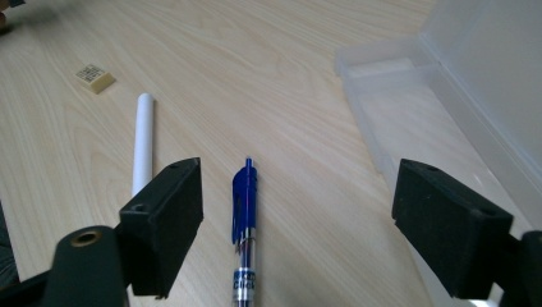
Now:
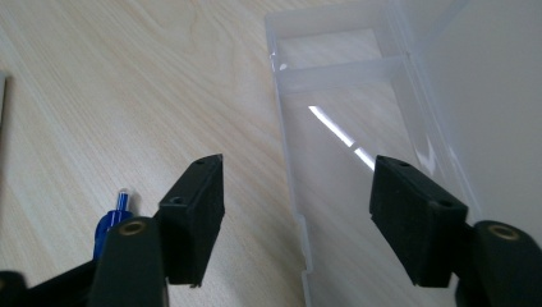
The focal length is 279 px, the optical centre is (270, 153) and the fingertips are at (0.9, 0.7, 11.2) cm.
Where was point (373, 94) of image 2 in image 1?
[418, 92]
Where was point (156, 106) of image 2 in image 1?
[261, 111]
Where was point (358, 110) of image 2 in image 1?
[409, 103]
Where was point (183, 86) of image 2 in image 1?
[278, 98]
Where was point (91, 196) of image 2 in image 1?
[222, 166]
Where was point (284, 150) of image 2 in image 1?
[361, 129]
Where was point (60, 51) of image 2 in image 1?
[187, 84]
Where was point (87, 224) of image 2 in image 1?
[221, 183]
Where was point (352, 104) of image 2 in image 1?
[403, 99]
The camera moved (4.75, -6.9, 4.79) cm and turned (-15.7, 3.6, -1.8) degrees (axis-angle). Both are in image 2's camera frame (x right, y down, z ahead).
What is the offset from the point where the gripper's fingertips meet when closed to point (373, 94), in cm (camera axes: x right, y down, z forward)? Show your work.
Match in image 1: (418, 92)
Lens distortion: small
With the camera's turn undone = (418, 92) rotated by (15.7, -3.6, 1.8) degrees = (413, 13)
Parallax in y = 13 - 94 = -81 px
Pixels from centre = 13 - 153 = -140 px
Depth = (focal length * move down - pixels from centre * move ahead) / parallax = (279 * (-6.9) - (-140) * 4.79) / (-81) = (-1925.1 - (-670.6)) / (-81) = -1254.5 / (-81) = 15.5 cm
Right of the camera = (x - centre x) * depth / focal length = (373 - 270) * 15.5 / 279 = 5.7 cm
Down from the camera = (y - centre y) * depth / focal length = (94 - 153) * 15.5 / 279 = -3.3 cm
Offset = (right, down, depth) - fingertips = (5.7, -3.3, 15.5) - (0.9, 0.7, 11.2) = (4.8, -4.0, 4.3) cm
Would the fingertips close on that exact spot? no
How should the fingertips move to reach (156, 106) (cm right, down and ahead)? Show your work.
Match in image 1: (261, 111)
Lens distortion: small
With the camera's turn undone = (261, 111) rotated by (15.7, -3.6, 1.8) degrees = (244, 26)
Parallax in x = 244 - 156 = 88 px
Pixels from centre = 244 - 270 = -26 px
Depth = (focal length * move right - pixels from centre * move ahead) / parallax = (279 * 4.75 - (-26) * 4.79) / 88 = (1325.25 - (-124.54)) / 88 = 1449.79 / 88 = 16.5 cm
Right of the camera = (x - centre x) * depth / focal length = (156 - 270) * 16.5 / 279 = -6.7 cm
Down from the camera = (y - centre y) * depth / focal length = (106 - 153) * 16.5 / 279 = -2.8 cm
Offset = (right, down, depth) - fingertips = (-6.7, -2.8, 16.5) - (0.9, 0.7, 11.2) = (-7.6, -3.5, 5.3) cm
Would the fingertips close on that exact spot? no
